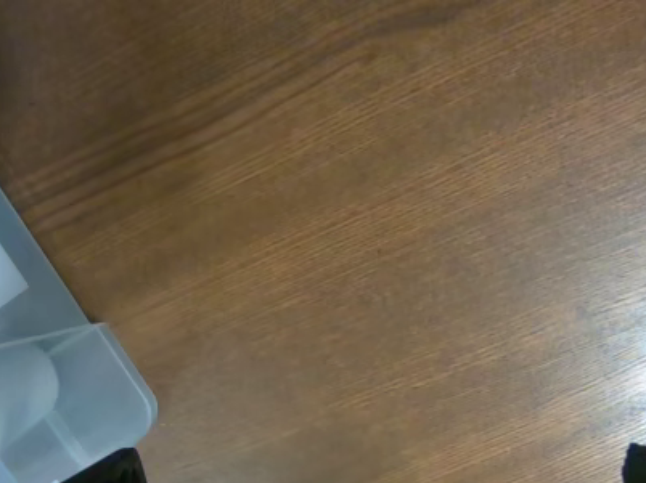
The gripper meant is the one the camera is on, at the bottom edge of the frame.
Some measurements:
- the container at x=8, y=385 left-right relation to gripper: left
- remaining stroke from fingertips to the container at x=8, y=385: 15.5 centimeters
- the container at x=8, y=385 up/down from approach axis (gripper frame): 9.1 centimeters down
